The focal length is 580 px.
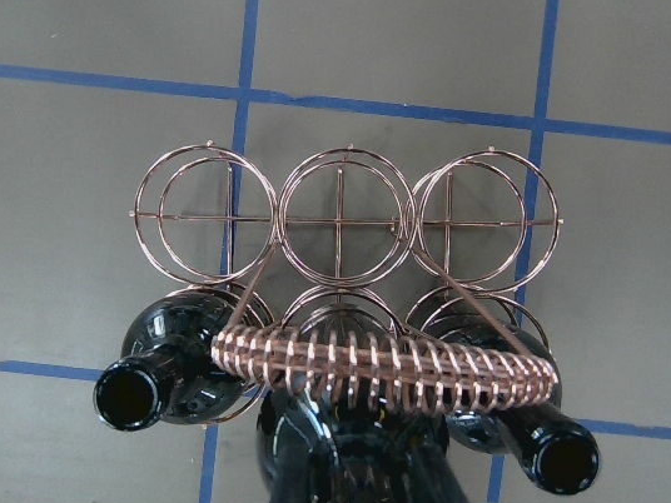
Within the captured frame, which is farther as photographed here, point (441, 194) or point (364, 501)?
point (441, 194)

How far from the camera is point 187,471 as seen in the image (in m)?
0.477

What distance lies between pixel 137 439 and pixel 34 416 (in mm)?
88

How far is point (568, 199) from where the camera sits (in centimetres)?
47.1

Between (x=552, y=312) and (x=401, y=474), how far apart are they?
0.357m

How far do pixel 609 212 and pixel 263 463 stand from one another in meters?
0.376

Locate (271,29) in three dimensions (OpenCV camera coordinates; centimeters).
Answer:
(-5.1, -17.6, 46.1)

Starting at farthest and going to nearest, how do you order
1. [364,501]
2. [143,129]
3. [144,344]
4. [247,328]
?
[143,129] → [144,344] → [247,328] → [364,501]

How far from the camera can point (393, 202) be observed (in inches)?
18.42

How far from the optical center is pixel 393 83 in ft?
1.523

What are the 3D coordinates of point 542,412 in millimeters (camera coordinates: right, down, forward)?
(87, 68, 244)

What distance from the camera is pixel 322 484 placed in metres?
0.148

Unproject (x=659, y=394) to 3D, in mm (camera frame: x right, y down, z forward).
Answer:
(267, 118, 480)

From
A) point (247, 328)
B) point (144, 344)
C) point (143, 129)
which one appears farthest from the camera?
point (143, 129)

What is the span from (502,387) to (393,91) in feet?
1.143

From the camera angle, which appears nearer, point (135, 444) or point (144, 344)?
point (144, 344)

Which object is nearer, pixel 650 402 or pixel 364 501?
pixel 364 501

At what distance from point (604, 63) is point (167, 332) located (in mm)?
393

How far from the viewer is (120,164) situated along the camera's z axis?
0.464 m

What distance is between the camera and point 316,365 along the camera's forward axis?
154mm

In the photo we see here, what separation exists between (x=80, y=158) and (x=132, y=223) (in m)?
0.066

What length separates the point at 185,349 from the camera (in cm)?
27.7

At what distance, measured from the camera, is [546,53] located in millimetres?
465
